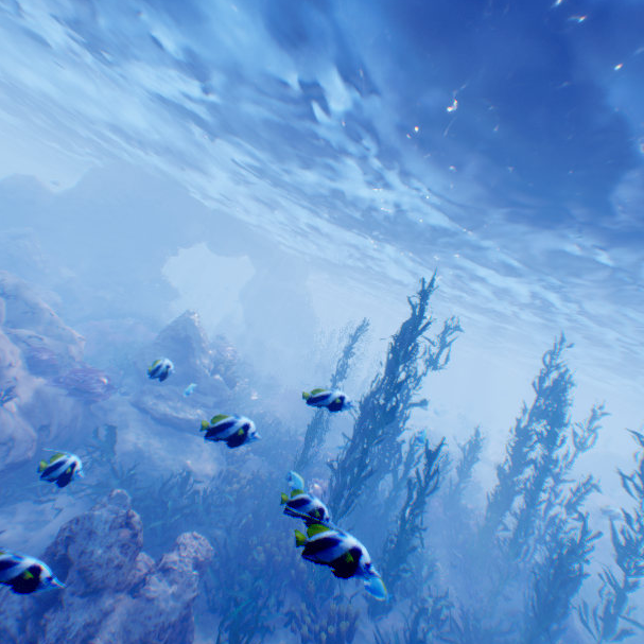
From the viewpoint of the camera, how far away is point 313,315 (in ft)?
130

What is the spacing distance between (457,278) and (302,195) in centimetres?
1105

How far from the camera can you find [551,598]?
25.0 feet

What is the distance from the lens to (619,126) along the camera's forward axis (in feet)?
23.2

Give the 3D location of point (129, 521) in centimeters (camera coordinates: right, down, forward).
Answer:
(-356, 369, 634)

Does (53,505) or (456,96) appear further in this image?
(53,505)

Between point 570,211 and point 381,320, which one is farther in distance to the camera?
point 381,320

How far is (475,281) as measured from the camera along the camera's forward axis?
2085 cm

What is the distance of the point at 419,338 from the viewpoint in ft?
251

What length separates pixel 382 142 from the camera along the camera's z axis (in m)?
10.9

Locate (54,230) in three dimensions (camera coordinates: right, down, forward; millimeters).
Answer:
(-19964, -6834, 25235)

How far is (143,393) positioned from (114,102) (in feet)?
46.8

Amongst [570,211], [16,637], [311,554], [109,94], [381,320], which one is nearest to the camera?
[311,554]

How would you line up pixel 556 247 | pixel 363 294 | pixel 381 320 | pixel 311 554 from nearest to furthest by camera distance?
1. pixel 311 554
2. pixel 556 247
3. pixel 363 294
4. pixel 381 320

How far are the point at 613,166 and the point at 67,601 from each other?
45.3 feet

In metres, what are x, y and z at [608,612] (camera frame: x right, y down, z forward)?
(7.06, 7.16, 8.48)

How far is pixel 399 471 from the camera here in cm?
1959

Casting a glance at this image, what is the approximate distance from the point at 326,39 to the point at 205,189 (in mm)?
20138

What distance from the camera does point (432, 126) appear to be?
929cm

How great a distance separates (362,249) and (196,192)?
14654 mm

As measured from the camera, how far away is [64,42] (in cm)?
1292

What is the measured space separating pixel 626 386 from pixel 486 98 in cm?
3864

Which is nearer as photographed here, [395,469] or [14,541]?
[14,541]
